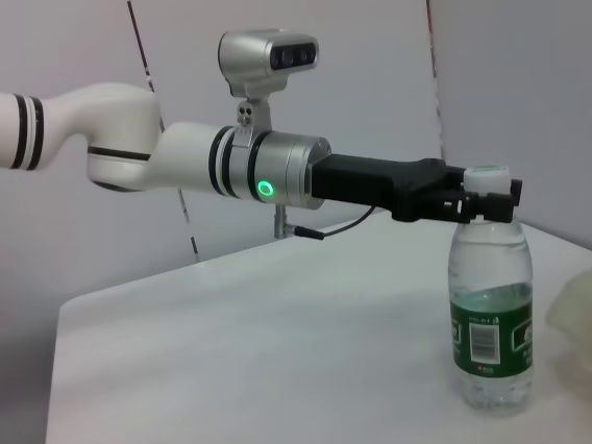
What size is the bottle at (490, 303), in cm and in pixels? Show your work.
Actual size ≈ 14.3 cm
Edge pixels: (490, 221), (490, 409)
Size in the image = 409 - 221 = 188 px
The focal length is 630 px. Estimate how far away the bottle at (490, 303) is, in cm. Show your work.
Depth = focal length * actual size / size in the image = 630 * 14.3 / 188 = 47.9 cm
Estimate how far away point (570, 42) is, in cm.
67.8
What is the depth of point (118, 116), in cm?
49.5
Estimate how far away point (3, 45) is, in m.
0.75
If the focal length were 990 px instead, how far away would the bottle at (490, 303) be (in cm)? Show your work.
Depth = focal length * actual size / size in the image = 990 * 14.3 / 188 = 75.3 cm
